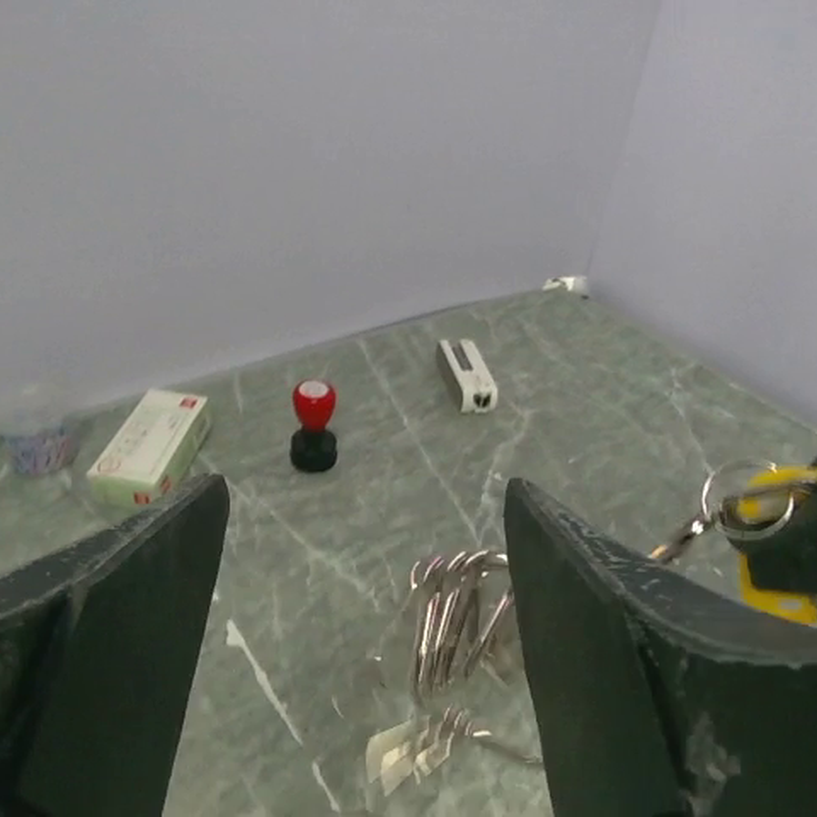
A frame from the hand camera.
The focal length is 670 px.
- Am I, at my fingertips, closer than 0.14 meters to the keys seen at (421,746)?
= no
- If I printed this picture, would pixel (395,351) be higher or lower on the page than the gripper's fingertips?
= higher
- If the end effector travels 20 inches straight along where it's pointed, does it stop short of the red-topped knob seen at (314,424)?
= no
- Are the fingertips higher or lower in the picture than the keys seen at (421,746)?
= higher
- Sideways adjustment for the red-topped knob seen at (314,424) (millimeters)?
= left by 68
